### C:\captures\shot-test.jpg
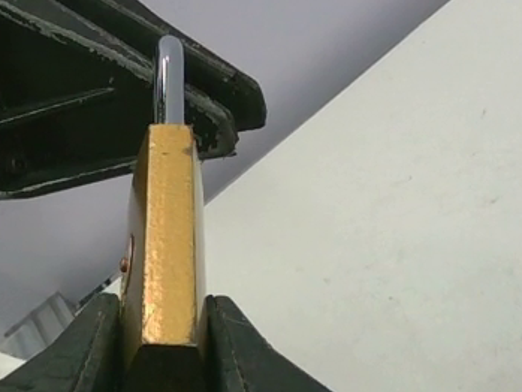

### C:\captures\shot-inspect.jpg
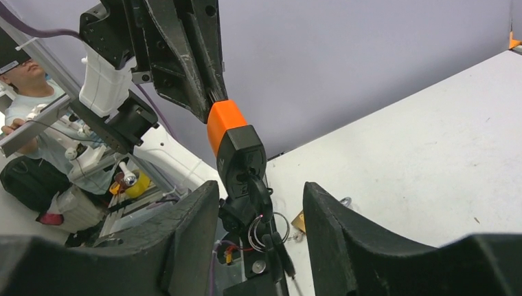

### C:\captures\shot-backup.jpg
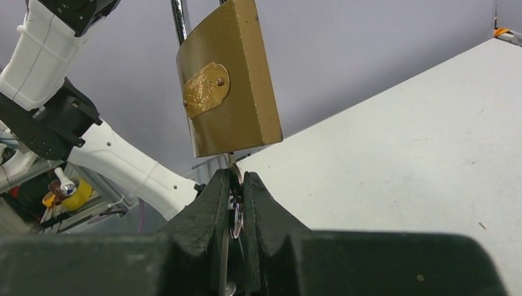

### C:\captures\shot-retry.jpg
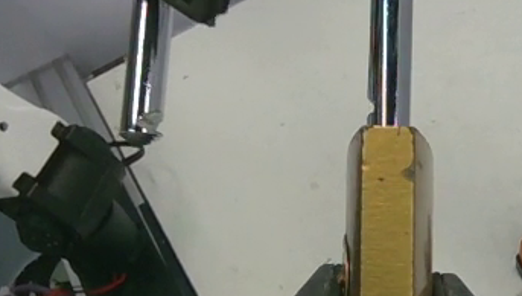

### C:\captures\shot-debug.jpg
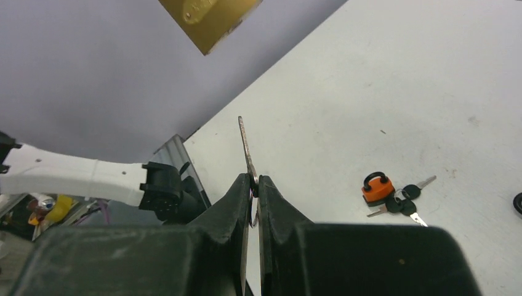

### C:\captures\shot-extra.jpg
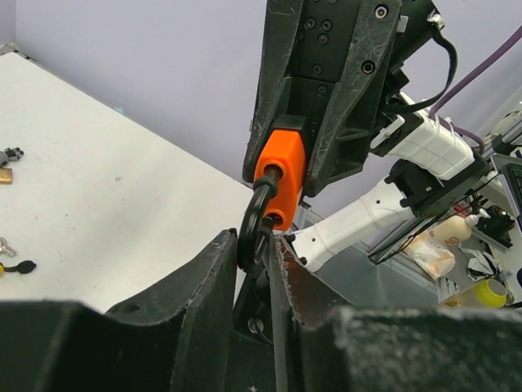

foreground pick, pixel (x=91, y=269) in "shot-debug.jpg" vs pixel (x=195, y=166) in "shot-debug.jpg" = pixel (x=91, y=269) in "shot-debug.jpg"
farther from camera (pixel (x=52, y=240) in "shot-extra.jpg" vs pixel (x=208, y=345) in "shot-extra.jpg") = pixel (x=52, y=240) in "shot-extra.jpg"
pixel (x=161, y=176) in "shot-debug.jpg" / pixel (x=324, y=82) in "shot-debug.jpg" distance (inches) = 16
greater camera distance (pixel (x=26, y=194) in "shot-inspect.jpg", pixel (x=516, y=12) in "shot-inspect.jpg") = pixel (x=26, y=194) in "shot-inspect.jpg"
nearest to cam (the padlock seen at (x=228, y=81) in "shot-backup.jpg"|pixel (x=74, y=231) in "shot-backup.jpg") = padlock seen at (x=228, y=81) in "shot-backup.jpg"
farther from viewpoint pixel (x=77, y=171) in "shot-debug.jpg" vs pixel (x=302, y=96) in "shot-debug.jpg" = pixel (x=302, y=96) in "shot-debug.jpg"
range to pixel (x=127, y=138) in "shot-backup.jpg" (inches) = 30
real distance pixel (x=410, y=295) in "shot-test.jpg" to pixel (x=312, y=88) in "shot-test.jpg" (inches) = 15
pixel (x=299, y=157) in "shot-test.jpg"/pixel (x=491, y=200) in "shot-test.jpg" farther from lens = pixel (x=299, y=157) in "shot-test.jpg"
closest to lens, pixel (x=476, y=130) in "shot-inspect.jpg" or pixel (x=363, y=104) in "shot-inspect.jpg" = pixel (x=476, y=130) in "shot-inspect.jpg"
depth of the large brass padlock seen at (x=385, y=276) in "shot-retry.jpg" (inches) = 4
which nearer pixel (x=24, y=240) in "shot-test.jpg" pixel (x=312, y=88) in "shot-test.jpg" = pixel (x=24, y=240) in "shot-test.jpg"
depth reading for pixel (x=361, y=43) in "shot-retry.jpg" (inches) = 28
